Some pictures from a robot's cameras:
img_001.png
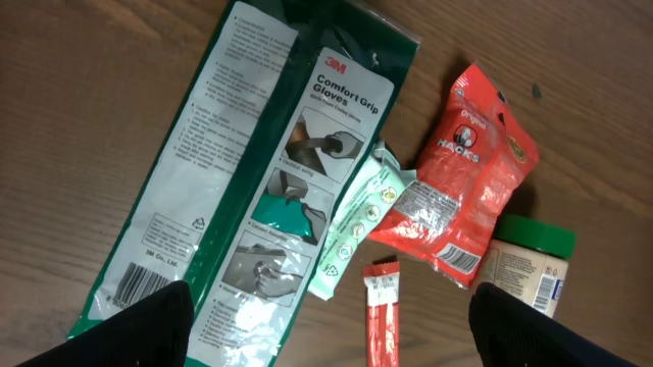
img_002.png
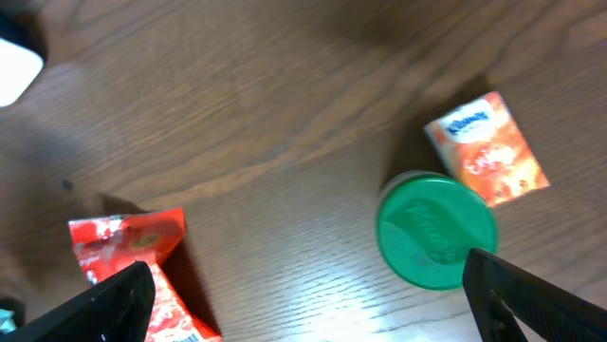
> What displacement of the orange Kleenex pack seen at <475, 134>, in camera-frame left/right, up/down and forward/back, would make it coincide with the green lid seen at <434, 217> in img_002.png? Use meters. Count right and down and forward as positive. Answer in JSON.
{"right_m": -0.048, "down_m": 0.051, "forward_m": -0.044}
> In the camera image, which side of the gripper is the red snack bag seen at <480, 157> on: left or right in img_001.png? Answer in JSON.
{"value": "right"}
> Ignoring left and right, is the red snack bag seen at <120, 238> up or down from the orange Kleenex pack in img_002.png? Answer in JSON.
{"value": "down"}
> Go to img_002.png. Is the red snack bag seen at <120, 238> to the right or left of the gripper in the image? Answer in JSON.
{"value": "left"}
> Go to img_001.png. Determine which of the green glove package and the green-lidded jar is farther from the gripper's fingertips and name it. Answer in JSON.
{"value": "green-lidded jar"}
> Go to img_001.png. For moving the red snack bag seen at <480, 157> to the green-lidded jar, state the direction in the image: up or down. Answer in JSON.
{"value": "down"}
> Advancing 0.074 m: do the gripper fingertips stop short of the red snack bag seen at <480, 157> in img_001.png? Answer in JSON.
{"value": true}
